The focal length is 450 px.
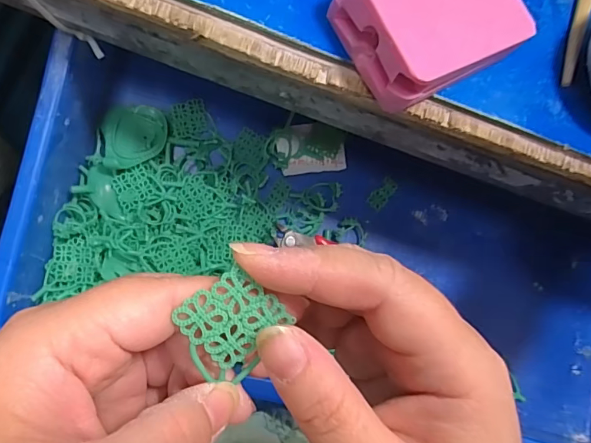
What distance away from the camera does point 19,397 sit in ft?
0.31

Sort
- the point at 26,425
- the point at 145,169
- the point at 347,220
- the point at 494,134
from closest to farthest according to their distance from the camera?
the point at 26,425 → the point at 494,134 → the point at 145,169 → the point at 347,220

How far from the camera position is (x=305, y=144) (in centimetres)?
34.2

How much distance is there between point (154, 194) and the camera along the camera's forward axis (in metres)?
0.31

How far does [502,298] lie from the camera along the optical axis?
36.0 cm

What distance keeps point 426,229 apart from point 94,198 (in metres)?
0.25

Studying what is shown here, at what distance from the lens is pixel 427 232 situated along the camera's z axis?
0.36 metres

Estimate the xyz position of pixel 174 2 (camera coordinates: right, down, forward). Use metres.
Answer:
(-0.055, -0.099, 0.198)

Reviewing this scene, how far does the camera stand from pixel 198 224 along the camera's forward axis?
1.035ft

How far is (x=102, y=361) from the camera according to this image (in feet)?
0.36

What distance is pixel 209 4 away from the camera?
7.77 inches

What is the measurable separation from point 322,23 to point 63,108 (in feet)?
0.51

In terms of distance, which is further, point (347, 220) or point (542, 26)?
point (347, 220)

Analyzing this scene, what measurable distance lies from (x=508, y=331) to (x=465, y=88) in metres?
0.21

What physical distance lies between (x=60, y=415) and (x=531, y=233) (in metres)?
0.35

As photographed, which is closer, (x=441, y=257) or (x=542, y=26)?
(x=542, y=26)

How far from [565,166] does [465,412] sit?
15.3 cm

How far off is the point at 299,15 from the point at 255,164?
0.14 m

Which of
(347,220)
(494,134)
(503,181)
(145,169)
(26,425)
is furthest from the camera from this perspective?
(347,220)

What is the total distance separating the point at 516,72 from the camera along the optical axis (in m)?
0.23

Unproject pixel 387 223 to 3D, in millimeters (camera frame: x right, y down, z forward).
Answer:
(67, 2, 352)

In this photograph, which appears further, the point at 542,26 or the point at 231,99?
the point at 231,99

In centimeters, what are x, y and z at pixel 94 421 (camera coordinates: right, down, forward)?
(-5.2, 5.2, 10.8)
